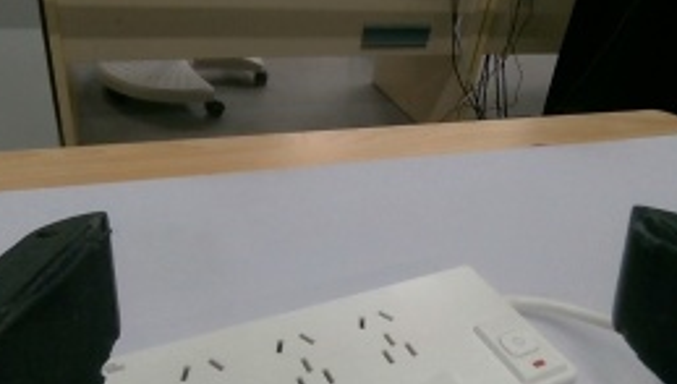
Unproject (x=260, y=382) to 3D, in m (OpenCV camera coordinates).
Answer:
(-0.034, 0.081, 0.239)

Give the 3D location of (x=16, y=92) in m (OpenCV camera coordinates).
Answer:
(-0.751, -0.232, 1.283)

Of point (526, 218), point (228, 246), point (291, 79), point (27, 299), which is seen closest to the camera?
point (27, 299)

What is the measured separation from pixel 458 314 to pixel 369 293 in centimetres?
4.6

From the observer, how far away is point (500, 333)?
11.21 inches

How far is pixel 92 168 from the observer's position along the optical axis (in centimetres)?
44.2

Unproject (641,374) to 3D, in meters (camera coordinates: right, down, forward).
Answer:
(0.162, 0.098, 0.310)

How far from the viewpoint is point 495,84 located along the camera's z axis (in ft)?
5.90

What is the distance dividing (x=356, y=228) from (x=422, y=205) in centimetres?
6.3

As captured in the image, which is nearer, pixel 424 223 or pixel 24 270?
pixel 24 270

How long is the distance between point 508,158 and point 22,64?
1.18 metres

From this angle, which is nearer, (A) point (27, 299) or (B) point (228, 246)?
(A) point (27, 299)

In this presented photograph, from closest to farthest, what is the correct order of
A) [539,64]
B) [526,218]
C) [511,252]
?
[511,252], [526,218], [539,64]

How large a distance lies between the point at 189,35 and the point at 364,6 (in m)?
0.47

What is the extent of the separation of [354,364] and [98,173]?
11.18 inches

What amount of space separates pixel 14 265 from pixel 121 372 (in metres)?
0.18

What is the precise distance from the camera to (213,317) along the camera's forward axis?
301mm

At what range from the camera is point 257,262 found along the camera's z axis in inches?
13.57

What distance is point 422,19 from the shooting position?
159.9cm

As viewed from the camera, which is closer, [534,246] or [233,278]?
[233,278]

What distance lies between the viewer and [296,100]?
207.0cm

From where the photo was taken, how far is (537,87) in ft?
6.09

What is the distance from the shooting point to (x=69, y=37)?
4.282ft
